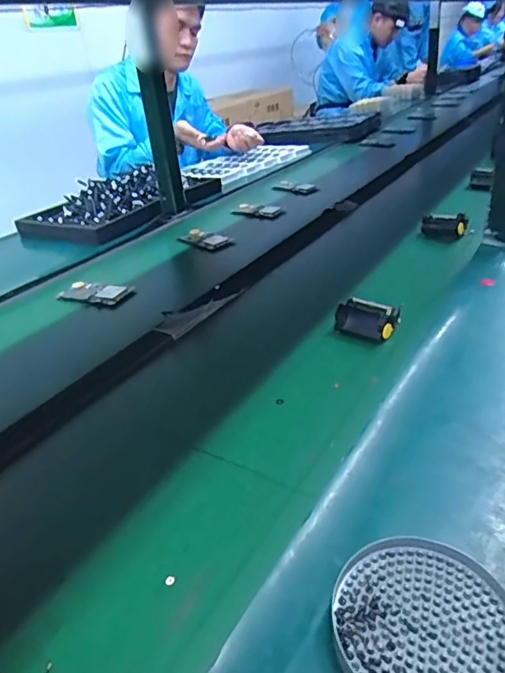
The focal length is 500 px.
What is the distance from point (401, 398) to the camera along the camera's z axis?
0.51 metres

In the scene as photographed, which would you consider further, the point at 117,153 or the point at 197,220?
the point at 117,153

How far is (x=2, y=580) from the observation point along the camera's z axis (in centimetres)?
38.6

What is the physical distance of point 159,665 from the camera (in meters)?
0.33

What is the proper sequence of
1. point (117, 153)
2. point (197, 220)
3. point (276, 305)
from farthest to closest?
point (117, 153) > point (197, 220) > point (276, 305)

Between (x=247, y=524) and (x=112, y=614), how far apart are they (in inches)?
4.63

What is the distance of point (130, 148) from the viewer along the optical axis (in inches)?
57.20

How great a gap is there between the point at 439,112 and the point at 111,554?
217.1cm

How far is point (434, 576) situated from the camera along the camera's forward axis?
341 mm

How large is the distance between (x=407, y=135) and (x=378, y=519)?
1.67 meters

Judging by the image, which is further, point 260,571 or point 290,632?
point 260,571

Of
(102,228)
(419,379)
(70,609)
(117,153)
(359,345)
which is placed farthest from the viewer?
(117,153)

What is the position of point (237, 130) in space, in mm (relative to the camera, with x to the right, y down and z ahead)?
(-45, -613, 1481)

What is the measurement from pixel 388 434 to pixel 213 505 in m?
0.17

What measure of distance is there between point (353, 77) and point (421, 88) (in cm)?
35.3

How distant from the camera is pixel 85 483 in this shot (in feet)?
1.56

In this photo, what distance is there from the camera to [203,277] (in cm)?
116.4

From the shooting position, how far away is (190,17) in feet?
4.68

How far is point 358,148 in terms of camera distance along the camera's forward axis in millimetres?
1612

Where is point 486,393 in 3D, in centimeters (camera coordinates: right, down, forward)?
(24.2, 5.9, 51.4)

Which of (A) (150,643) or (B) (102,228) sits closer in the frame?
(A) (150,643)

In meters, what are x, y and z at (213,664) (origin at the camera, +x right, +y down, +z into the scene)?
(-0.025, 0.211, 0.321)

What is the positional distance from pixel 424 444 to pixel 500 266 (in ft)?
1.33
